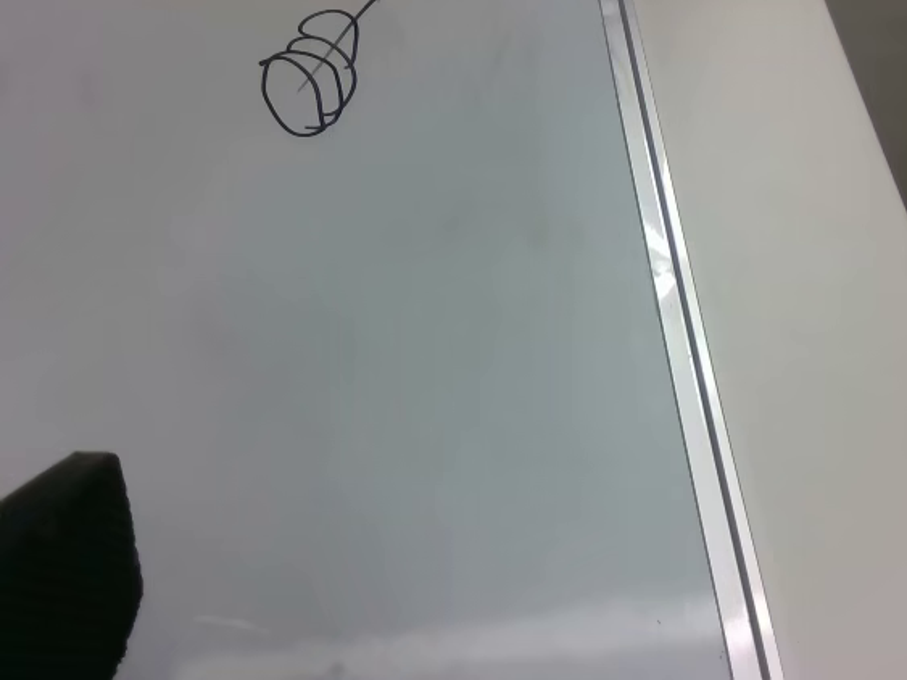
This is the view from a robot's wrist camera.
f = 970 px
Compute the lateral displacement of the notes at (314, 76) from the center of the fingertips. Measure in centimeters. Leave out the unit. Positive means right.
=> -9.9
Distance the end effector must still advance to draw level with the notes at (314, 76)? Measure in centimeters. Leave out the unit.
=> 38.1
